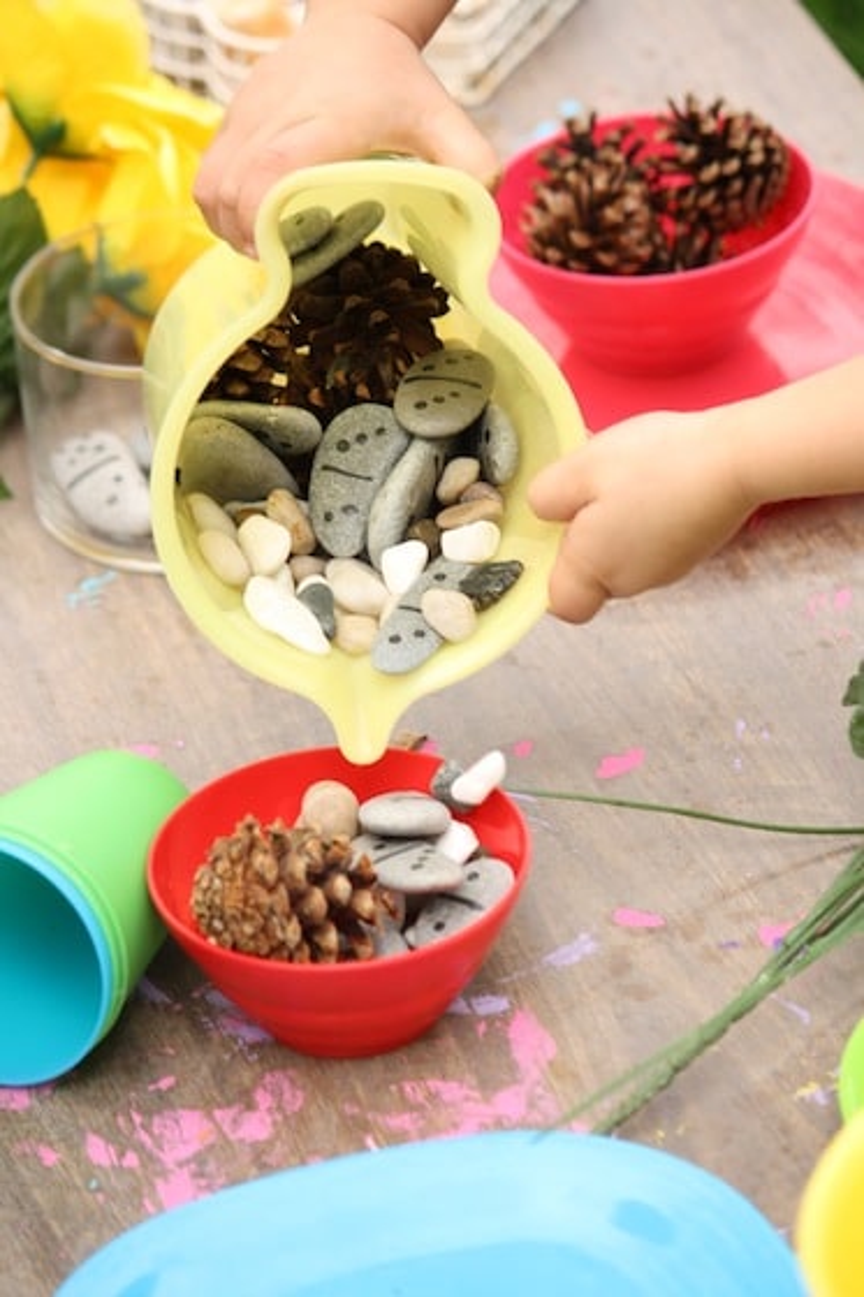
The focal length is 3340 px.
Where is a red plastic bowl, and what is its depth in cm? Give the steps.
Location: (330, 990)
Edges: (163, 827), (473, 976)
Span in the image = √((473 - 163)² + (976 - 827)²) = 344 px
Physical span ≈ 11.5 cm
Depth = focal length · physical span / span in the image = 3340 · 11.5 / 344 = 111.7 cm
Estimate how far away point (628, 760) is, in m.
1.244
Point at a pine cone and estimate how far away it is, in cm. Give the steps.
Location: (339, 336)
Edges: (204, 397), (436, 283)
Span in the image = √((436 - 204)² + (397 - 283)²) = 258 px
Physical span ≈ 9.2 cm
Depth = focal length · physical span / span in the image = 3340 · 9.2 / 258 = 119.1 cm
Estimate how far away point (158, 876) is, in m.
1.133
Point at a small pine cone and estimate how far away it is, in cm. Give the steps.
Location: (288, 895)
Edges: (195, 876), (383, 911)
Span in the image = √((383 - 195)² + (911 - 876)²) = 191 px
Physical span ≈ 6.3 cm
Depth = focal length · physical span / span in the image = 3340 · 6.3 / 191 = 110.2 cm
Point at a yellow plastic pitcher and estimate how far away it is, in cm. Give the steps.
Location: (473, 318)
Edges: (348, 758), (367, 160)
Span in the image = √((367 - 348)² + (758 - 160)²) = 598 px
Physical span ≈ 20.9 cm
Depth = focal length · physical span / span in the image = 3340 · 20.9 / 598 = 116.7 cm
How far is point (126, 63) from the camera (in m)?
1.439
